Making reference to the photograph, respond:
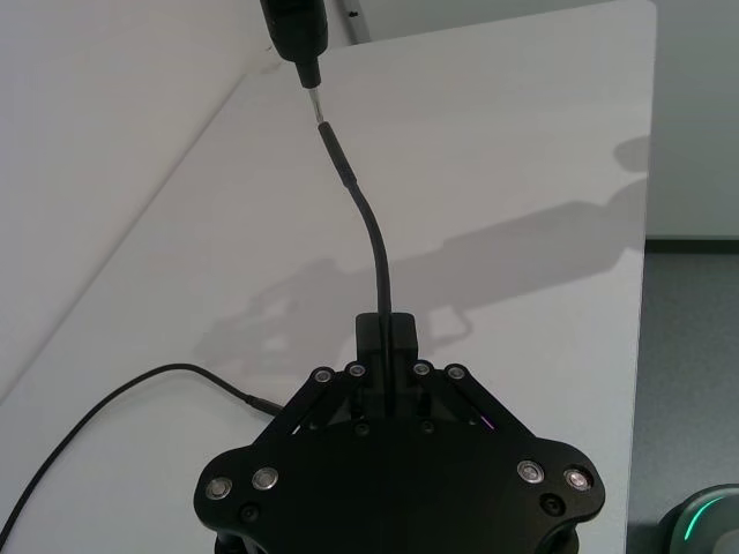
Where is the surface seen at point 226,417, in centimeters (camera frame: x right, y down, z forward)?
(-9.7, 9.5, 31.1)

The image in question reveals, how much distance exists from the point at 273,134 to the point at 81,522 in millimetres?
431

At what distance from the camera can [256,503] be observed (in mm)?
94

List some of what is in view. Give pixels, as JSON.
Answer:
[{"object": "data cable", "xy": [373, 231]}]

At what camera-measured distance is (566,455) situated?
103 mm

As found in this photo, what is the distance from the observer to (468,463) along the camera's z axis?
10.1cm

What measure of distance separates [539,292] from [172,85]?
0.528 m

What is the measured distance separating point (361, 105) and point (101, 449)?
452 mm

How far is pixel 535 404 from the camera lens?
26.8 centimetres

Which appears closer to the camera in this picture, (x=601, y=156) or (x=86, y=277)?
(x=601, y=156)

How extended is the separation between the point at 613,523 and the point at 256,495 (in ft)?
0.670

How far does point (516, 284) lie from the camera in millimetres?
329

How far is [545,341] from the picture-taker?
29.5 cm

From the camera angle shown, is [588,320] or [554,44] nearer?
[588,320]

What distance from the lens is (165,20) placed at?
1.850 ft

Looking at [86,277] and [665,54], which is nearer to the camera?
[86,277]

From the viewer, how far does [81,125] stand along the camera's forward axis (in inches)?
18.76

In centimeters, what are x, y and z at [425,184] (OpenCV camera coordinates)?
(5.4, -8.9, 42.8)
